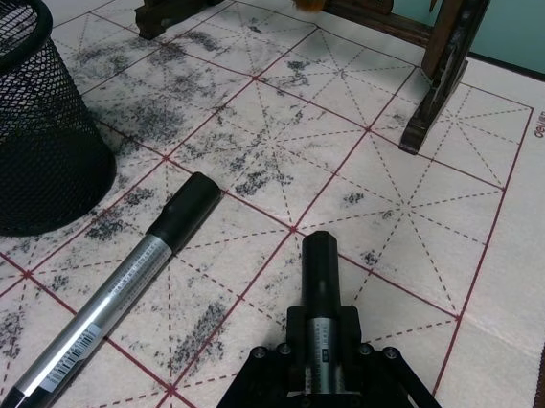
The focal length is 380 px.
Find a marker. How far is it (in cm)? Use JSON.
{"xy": [196, 198], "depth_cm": 21.0}
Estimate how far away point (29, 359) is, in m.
0.170
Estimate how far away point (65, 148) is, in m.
0.192
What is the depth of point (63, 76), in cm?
18.6
